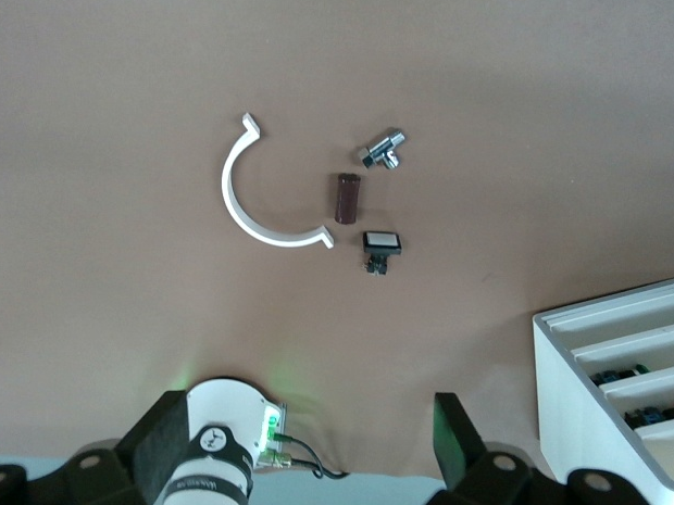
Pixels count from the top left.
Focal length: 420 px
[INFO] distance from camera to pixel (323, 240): 57 centimetres.
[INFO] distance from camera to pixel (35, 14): 45 centimetres.
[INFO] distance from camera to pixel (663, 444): 48 centimetres.
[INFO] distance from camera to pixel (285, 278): 62 centimetres.
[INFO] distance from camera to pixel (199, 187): 55 centimetres.
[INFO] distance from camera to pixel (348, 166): 54 centimetres.
